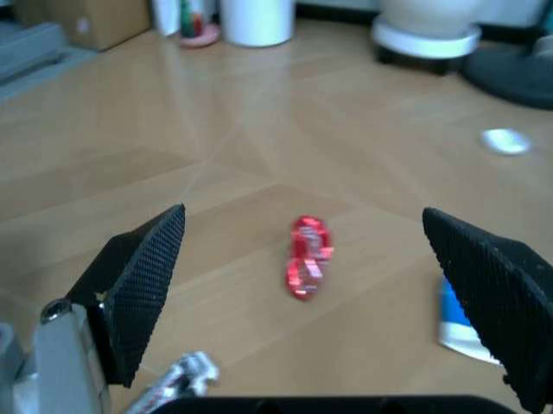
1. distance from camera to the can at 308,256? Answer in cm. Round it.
47 centimetres
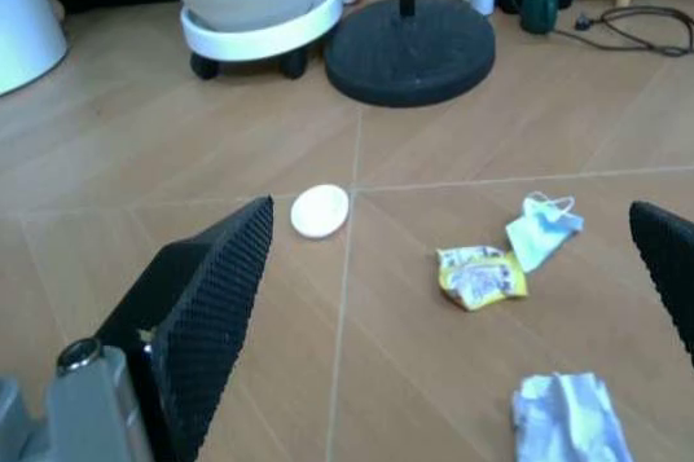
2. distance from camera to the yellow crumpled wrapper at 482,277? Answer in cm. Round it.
57 centimetres
